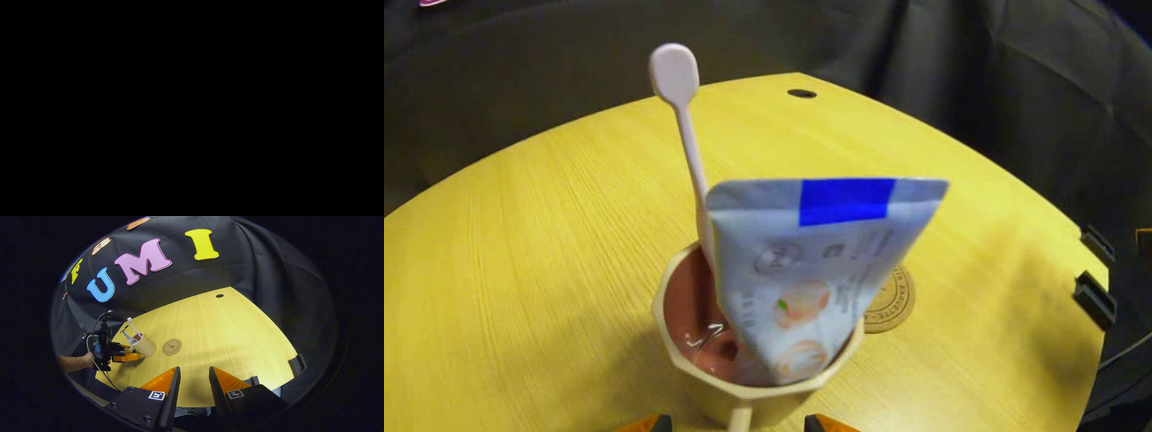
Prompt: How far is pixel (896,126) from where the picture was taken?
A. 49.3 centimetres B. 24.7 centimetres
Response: A. 49.3 centimetres

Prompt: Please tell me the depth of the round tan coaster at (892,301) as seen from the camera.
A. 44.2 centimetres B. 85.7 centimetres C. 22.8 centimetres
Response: C. 22.8 centimetres

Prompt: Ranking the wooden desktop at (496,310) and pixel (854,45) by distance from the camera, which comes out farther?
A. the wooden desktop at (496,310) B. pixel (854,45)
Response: B. pixel (854,45)

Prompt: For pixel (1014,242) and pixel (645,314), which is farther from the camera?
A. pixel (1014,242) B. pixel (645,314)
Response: A. pixel (1014,242)

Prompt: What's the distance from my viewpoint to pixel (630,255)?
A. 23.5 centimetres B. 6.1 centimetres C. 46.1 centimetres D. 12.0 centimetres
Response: A. 23.5 centimetres

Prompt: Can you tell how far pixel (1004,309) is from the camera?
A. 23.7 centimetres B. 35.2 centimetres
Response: A. 23.7 centimetres

